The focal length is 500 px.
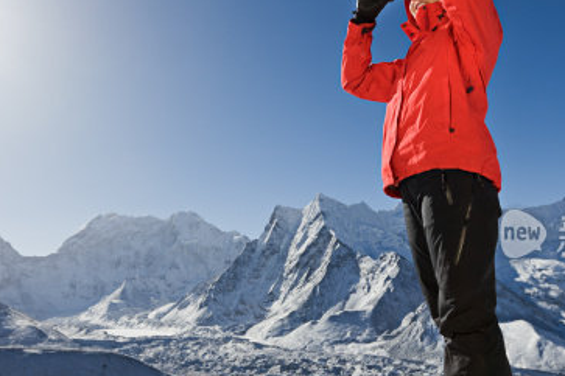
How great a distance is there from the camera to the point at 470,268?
3.30 m

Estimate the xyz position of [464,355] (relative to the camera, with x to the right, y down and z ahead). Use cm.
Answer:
(114, 109, 328)

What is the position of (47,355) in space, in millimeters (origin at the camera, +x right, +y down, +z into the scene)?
(-27890, 19912, 54539)

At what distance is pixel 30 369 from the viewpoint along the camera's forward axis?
52.2 meters

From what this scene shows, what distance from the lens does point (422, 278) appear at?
13.0 feet

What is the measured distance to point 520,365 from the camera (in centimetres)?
7830

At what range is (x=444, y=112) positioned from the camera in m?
3.55

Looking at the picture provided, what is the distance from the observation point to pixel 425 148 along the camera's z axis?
352 cm

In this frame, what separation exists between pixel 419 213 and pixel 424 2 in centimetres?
150

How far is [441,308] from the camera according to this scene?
3404 mm

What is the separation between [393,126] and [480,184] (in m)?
0.74

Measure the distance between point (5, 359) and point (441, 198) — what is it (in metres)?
62.4

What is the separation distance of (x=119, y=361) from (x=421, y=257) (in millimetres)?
60036

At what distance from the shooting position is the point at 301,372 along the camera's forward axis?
74633mm

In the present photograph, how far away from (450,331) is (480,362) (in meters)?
0.25

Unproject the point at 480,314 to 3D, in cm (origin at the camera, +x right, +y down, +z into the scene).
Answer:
(122, 82, 327)

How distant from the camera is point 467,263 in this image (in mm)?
3310

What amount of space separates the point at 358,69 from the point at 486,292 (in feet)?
6.64
